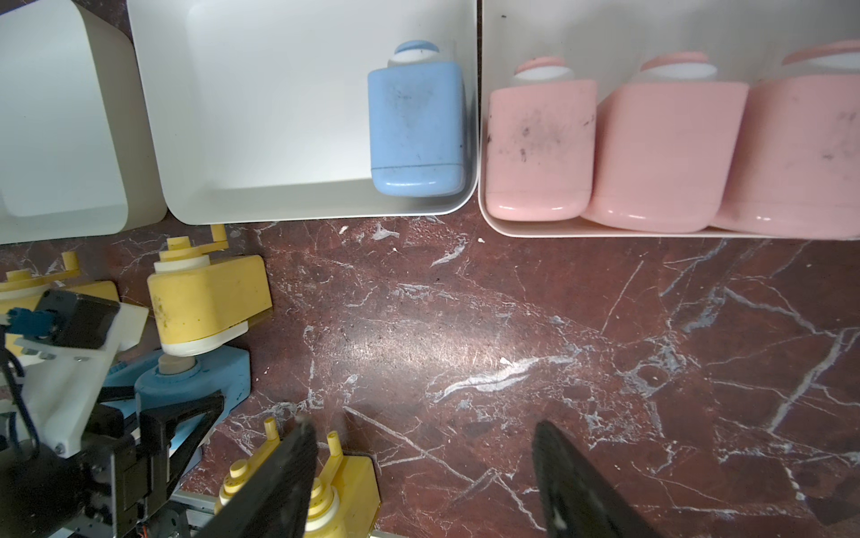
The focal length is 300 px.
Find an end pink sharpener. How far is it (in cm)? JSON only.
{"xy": [544, 110], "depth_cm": 15.0}
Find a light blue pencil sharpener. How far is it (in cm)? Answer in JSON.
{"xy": [416, 94], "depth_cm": 16.2}
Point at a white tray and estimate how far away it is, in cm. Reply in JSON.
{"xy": [255, 71], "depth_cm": 26.3}
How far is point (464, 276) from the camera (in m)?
0.258
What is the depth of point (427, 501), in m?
0.309
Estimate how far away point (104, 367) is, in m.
0.199
